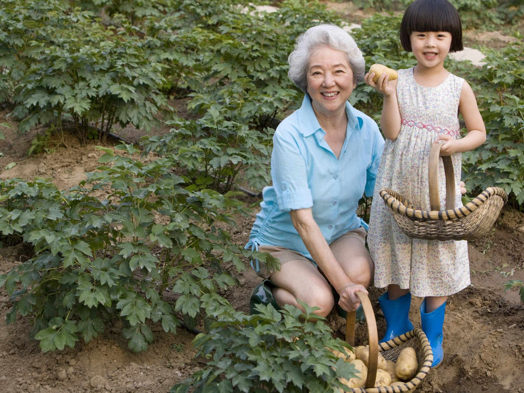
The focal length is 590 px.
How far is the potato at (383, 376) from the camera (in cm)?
250.4
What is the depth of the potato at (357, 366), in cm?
239.6
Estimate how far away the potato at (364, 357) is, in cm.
260.5
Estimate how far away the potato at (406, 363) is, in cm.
256.8
